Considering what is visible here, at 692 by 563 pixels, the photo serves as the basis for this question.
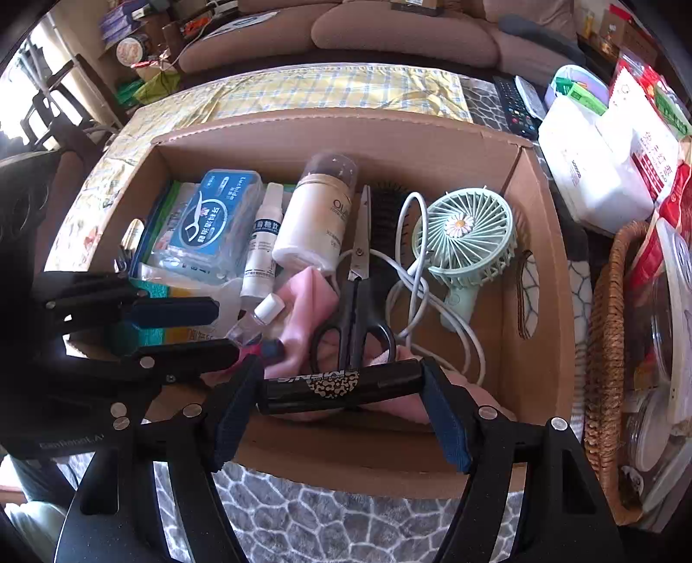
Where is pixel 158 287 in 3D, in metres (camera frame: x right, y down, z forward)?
(-0.131, 0.000, 0.160)

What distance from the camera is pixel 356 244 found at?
0.632 ft

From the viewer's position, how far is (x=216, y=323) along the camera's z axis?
182mm

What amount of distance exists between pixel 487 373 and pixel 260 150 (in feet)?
0.867

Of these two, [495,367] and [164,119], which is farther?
[164,119]

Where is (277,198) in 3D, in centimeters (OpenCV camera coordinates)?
(-5.3, -7.4, 21.2)

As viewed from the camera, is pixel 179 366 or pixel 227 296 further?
pixel 227 296

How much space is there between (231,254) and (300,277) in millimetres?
59

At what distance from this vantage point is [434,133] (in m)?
0.164

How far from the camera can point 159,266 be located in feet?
0.708

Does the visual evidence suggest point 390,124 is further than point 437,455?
Yes

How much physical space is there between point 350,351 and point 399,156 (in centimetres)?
15.3

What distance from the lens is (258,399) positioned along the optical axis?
9.8 cm

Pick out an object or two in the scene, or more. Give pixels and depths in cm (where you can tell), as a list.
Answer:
- white bottle (318, 221): 17.6 cm
- green hand fan (467, 238): 16.7 cm
- wicker basket (606, 347)
- black tube (342, 383): 10.1 cm

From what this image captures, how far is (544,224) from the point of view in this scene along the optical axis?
0.129 meters

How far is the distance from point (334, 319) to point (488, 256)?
0.109 m

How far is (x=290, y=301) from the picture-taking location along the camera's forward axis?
0.177 meters

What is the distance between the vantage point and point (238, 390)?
0.274 feet
